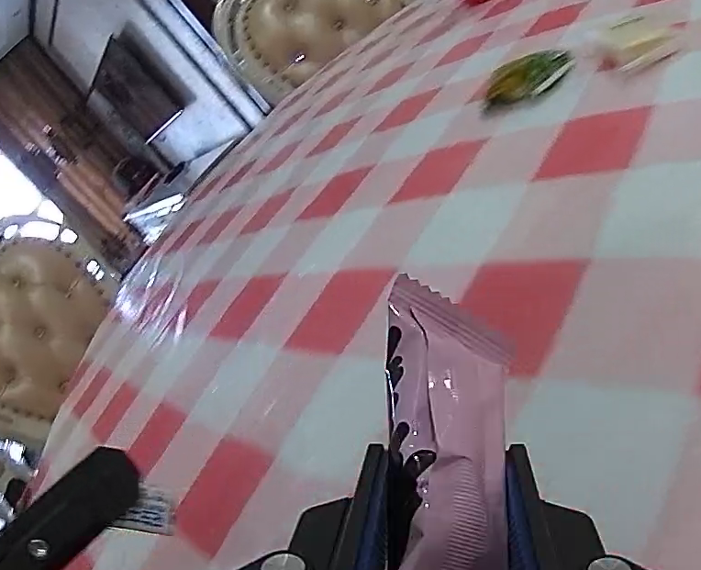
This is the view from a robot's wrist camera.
<question>how far is it the pink wrapper seen at (443, 438) to the spot at (81, 421)</question>
<answer>~0.475 meters</answer>
<question>Of the spot at (553, 462) and the pink wrapper seen at (443, 438), which lies nearer to the camera?</question>
<answer>the pink wrapper seen at (443, 438)</answer>
<question>Next: the spot at (13, 201) or the spot at (435, 154), which is closer to the camera?</question>
<answer>the spot at (435, 154)</answer>
<question>How far off is the spot at (287, 493) from whoever took this picture?</question>
<answer>~0.218 meters</answer>
<question>Please report the distance between the lens and the spot at (181, 177).</question>
<answer>~3.833 meters</answer>
<question>Does the spot at (623, 262) fall at a range of less than 0.08 meters from the camera?</question>
<answer>no</answer>
<question>Quick check: how far is the spot at (181, 177) from the spot at (287, 493)?</question>
<answer>~3.896 meters</answer>
<question>what depth is the spot at (81, 421) at</question>
<answer>~0.478 meters</answer>
